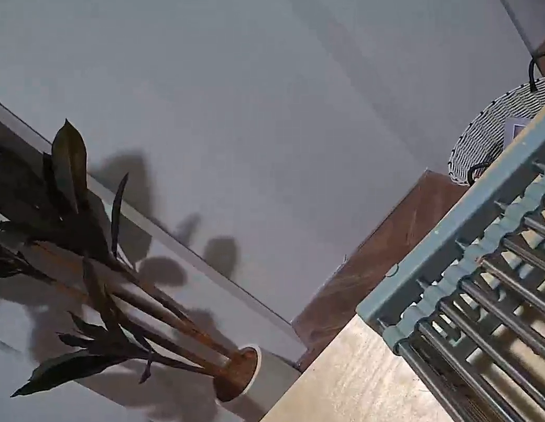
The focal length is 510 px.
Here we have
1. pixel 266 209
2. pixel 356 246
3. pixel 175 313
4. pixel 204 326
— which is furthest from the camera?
pixel 356 246

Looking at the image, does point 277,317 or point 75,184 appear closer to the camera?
point 75,184

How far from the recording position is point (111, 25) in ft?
5.019

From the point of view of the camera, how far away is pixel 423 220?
5.815 ft

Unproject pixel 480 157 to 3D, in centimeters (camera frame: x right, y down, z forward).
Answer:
(53.3, -15.5, 129.5)

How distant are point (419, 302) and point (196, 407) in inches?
61.20

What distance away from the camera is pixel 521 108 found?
4.160 ft

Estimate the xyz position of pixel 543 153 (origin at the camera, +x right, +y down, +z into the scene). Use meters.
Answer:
(0.158, -0.039, 0.285)

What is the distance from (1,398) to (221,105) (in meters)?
1.187

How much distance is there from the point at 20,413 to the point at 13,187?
862 millimetres

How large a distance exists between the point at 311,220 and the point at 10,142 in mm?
952

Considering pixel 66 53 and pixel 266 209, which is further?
pixel 266 209

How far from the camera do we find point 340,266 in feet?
6.348

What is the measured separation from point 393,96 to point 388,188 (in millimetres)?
390

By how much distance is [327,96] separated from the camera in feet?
5.730

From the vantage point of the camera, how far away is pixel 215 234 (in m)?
1.767

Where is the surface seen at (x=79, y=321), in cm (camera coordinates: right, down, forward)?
(-51.7, 28.2, 138.4)

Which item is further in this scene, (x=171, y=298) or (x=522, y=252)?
(x=171, y=298)

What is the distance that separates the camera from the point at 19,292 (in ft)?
4.723

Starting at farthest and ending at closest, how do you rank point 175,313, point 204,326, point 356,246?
point 356,246
point 204,326
point 175,313

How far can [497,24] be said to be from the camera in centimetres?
165.5

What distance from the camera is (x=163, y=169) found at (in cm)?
167.1

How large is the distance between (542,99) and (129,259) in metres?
1.202
